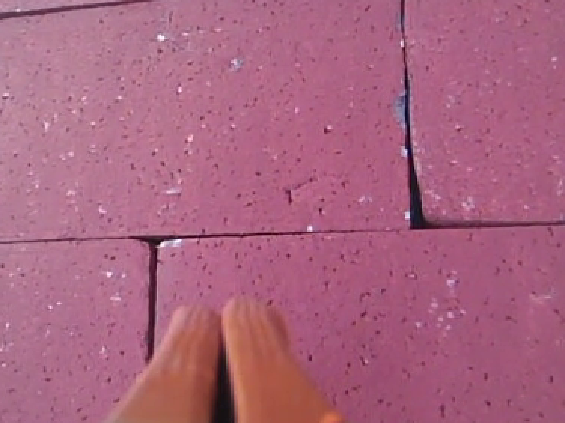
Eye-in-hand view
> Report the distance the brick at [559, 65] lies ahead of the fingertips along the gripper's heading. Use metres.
I'd say 0.197 metres.
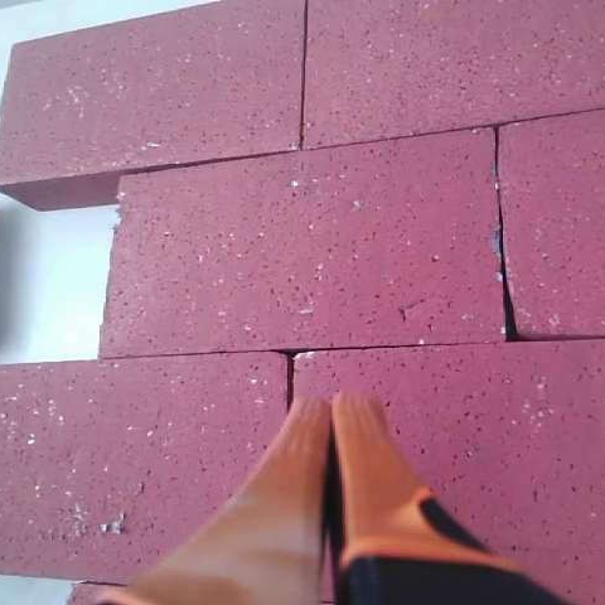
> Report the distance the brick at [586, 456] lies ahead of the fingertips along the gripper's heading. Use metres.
I'd say 0.132 metres.
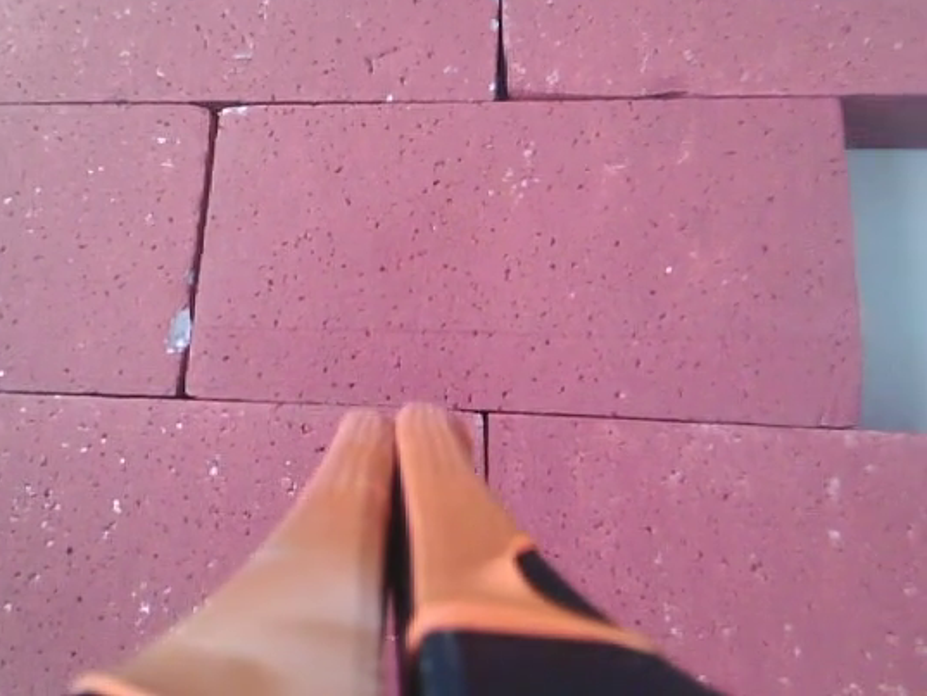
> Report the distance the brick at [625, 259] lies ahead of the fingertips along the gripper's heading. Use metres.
I'd say 0.186 metres.
